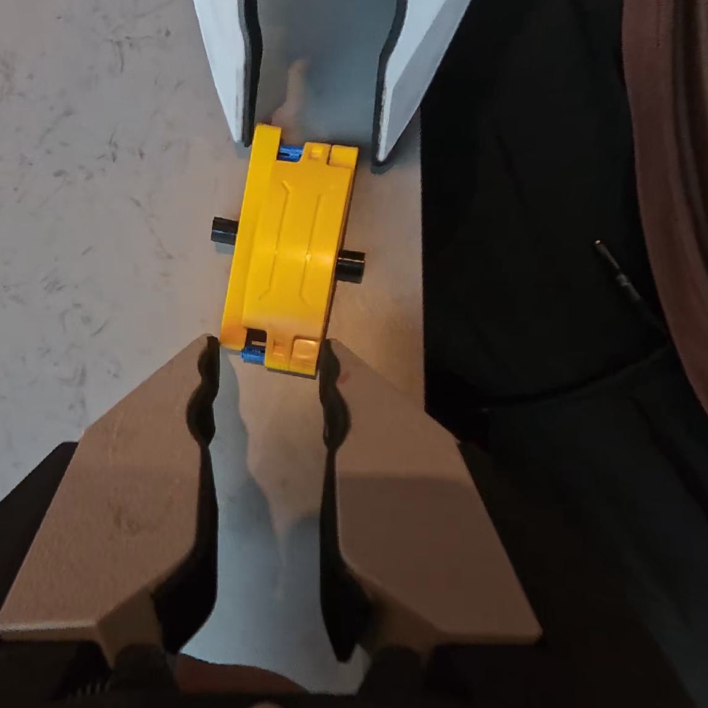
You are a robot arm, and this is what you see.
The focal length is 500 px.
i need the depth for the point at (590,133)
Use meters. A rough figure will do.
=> About 0.26 meters.
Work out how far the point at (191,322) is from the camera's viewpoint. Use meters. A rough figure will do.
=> 0.16 meters from the camera.
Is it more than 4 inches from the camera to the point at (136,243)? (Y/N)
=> Y
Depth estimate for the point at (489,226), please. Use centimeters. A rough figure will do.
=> Maybe 26 centimeters.
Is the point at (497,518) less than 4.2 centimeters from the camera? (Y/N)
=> N
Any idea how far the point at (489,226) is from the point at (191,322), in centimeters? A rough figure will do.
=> About 16 centimeters apart.
